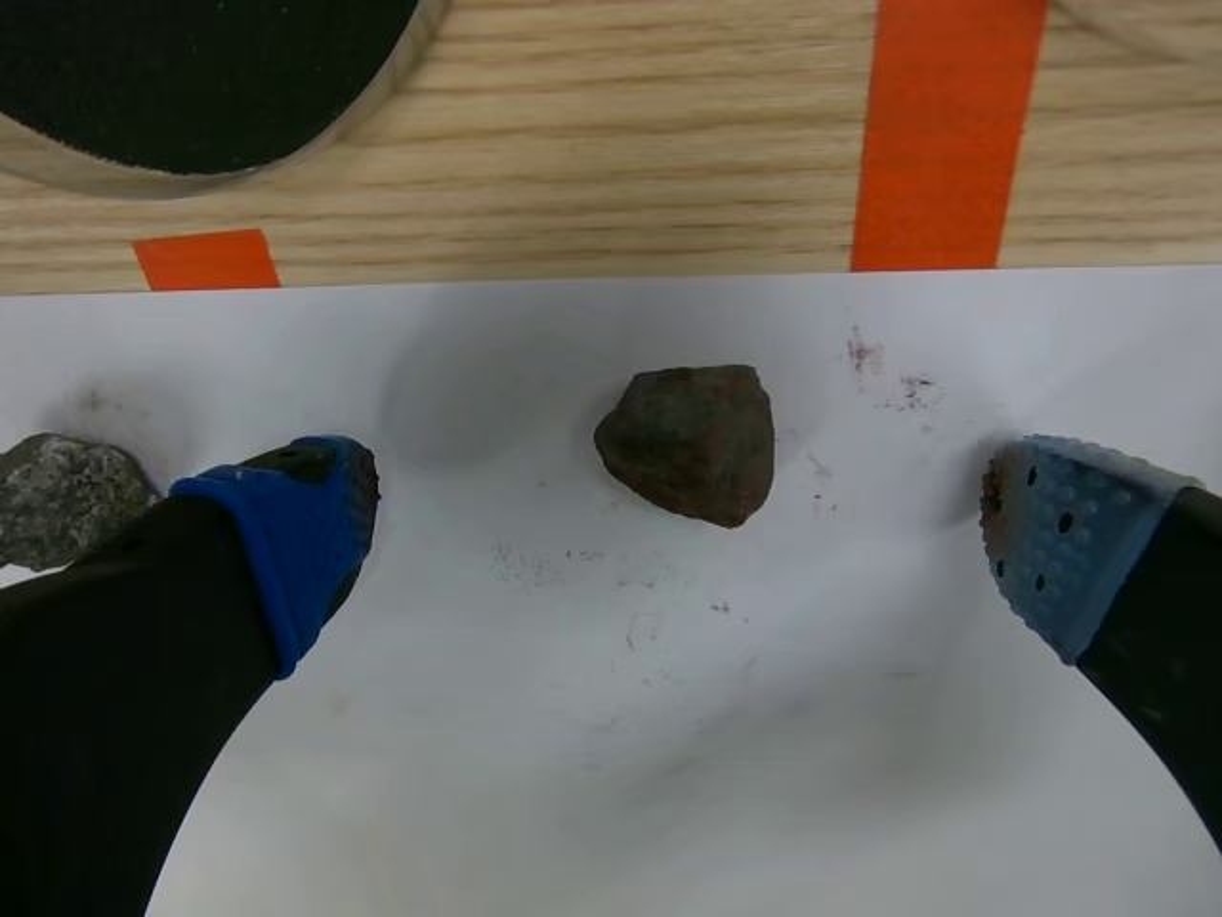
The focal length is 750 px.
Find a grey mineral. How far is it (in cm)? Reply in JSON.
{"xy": [690, 438], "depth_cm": 9.5}
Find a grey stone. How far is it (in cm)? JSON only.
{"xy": [69, 491], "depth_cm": 11.4}
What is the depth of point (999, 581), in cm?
10.6
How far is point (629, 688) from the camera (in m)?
0.143
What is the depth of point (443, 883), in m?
0.174
